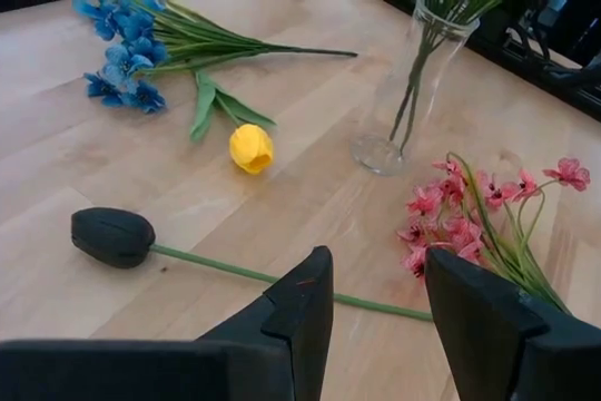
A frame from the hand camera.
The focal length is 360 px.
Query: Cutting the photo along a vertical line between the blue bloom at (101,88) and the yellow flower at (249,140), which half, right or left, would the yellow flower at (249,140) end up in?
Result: right
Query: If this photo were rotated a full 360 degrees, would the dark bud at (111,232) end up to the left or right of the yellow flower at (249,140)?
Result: left
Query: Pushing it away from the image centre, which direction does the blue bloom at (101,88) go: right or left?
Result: left
